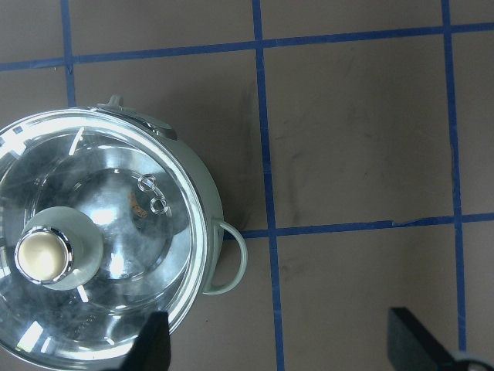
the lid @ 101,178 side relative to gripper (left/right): left
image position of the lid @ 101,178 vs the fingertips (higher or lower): higher
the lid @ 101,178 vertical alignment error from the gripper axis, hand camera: up 4.7 cm
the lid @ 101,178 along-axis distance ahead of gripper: 21.4 cm
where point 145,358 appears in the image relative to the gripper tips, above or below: below
